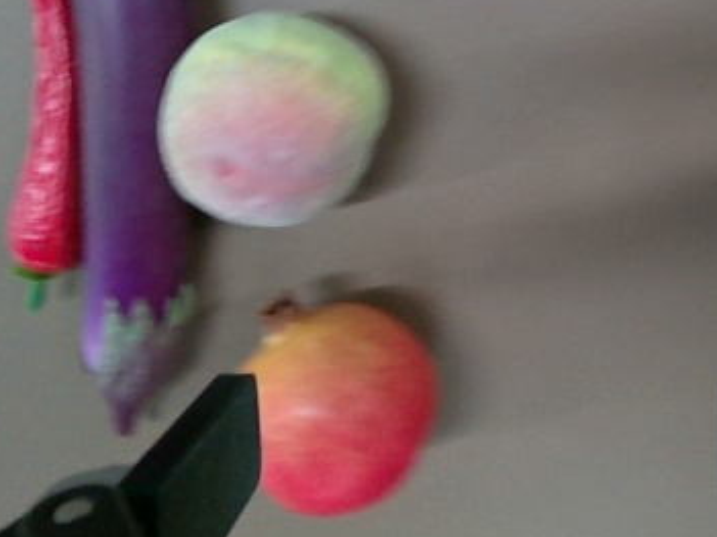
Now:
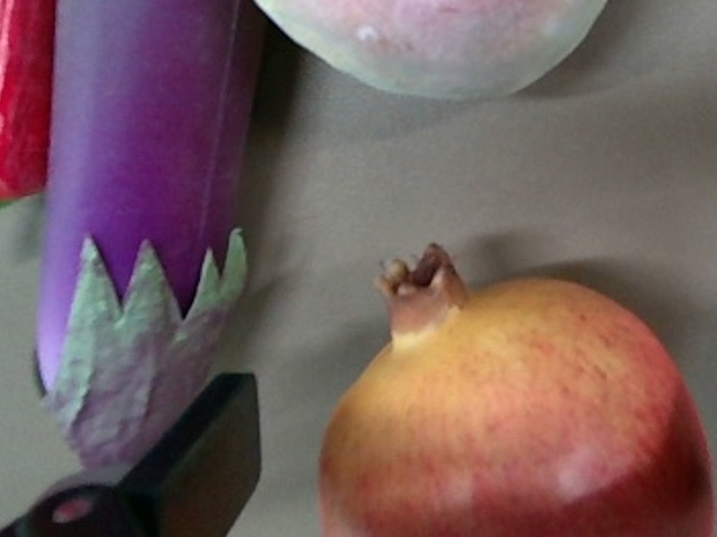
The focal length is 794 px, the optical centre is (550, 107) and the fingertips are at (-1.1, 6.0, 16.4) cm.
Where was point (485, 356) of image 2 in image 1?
[303, 348]
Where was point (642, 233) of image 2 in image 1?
[408, 272]
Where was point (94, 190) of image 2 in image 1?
[108, 272]
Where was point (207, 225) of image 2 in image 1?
[172, 283]
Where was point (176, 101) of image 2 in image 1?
[149, 226]
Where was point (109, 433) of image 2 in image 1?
[129, 391]
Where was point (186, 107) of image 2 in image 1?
[155, 228]
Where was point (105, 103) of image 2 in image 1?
[111, 231]
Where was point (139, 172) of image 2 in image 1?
[132, 262]
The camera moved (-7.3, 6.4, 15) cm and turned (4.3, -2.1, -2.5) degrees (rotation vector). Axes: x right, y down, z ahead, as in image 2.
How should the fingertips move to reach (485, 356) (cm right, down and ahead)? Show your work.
Same point in image 1: (303, 348)
Lens distortion: small
Without the rotation = (303, 348) rotated by (-4.3, 2.1, 2.5) degrees = (317, 401)
Parallax in x = 317 − 485 = -168 px
Pixels from centre = 317 − 550 = -233 px
Depth = (focal length × move right − pixels from centre × move ahead) ÷ parallax = (794 × (-7.3) − (-233) × 15) ÷ (-168) = (-5796.2 − (-3495)) ÷ (-168) = -2301.2 ÷ (-168) = 13.7 cm
Right of the camera = (x − centre x) × depth ÷ focal length = (485 − 550) × 13.7 ÷ 794 = -1.1 cm
Down from the camera = (y − centre y) × depth ÷ focal length = (356 − 107) × 13.7 ÷ 794 = 4.3 cm
Offset = (right, down, depth) − fingertips = (-1.1, 4.3, 13.7) − (-1.1, 6.0, 16.4) = (0.0, -1.7, -2.7) cm
If I closed now, would that point be between the fingertips? no
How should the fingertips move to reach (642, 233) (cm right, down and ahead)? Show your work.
Same point in image 1: (408, 272)
Lens distortion: small
Without the rotation = (408, 272) rotated by (-4.3, 2.1, 2.5) degrees = (427, 328)
Parallax in x = 427 − 642 = -215 px
Pixels from centre = 427 − 550 = -123 px
Depth = (focal length × move right − pixels from centre × move ahead) ÷ parallax = (794 × (-7.3) − (-123) × 15) ÷ (-215) = (-5796.2 − (-1845)) ÷ (-215) = -3951.2 ÷ (-215) = 18.4 cm
Right of the camera = (x − centre x) × depth ÷ focal length = (642 − 550) × 18.4 ÷ 794 = 2.1 cm
Down from the camera = (y − centre y) × depth ÷ focal length = (233 − 107) × 18.4 ÷ 794 = 2.9 cm
Offset = (right, down, depth) − fingertips = (2.1, 2.9, 18.4) − (-1.1, 6.0, 16.4) = (3.2, -3.1, 2.0) cm
If I closed now, would that point be between the fingertips? no
